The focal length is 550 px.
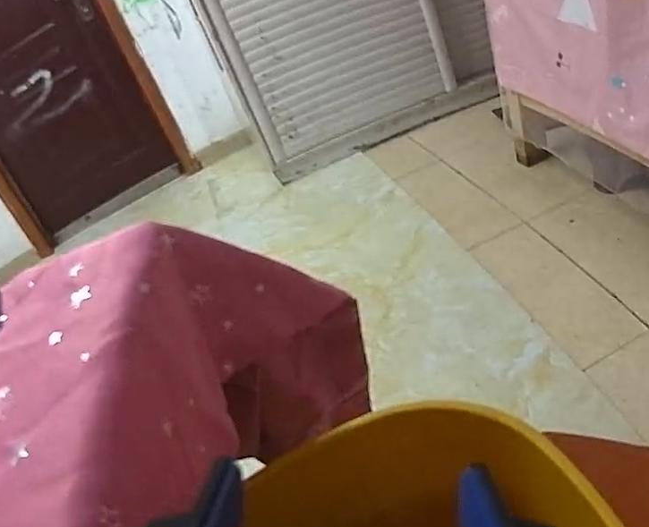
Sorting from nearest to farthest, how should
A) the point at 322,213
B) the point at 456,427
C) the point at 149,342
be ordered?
the point at 149,342 < the point at 456,427 < the point at 322,213

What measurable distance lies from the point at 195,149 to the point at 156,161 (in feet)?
0.641

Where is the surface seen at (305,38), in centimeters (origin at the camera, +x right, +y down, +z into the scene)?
(-7.1, -78.9, 180.9)

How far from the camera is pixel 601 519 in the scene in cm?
19.2

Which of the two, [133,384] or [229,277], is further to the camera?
[229,277]

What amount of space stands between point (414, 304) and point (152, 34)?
171.7 centimetres

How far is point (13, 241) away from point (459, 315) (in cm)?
221.7

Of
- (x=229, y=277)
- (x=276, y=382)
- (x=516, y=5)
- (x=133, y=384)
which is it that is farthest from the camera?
(x=516, y=5)

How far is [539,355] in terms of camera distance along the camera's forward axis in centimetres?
105.6

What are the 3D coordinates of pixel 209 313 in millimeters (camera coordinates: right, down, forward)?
(-69, 29, 326)

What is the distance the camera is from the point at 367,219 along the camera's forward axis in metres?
1.669

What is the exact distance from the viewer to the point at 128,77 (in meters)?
2.279

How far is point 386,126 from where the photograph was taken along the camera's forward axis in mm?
2039

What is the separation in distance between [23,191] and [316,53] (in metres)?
1.537

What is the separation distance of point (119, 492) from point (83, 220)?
103.03 inches

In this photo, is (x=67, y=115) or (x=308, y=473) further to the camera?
(x=67, y=115)

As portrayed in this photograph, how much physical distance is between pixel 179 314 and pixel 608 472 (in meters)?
0.367

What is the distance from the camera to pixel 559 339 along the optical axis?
3.516 feet

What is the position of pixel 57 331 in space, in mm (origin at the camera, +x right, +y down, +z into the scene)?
(-132, 30, 248)

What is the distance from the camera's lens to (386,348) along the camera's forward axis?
4.030 feet

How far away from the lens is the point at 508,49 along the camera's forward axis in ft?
4.516

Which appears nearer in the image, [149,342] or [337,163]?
[149,342]

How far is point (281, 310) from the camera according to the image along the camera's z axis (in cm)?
36.6
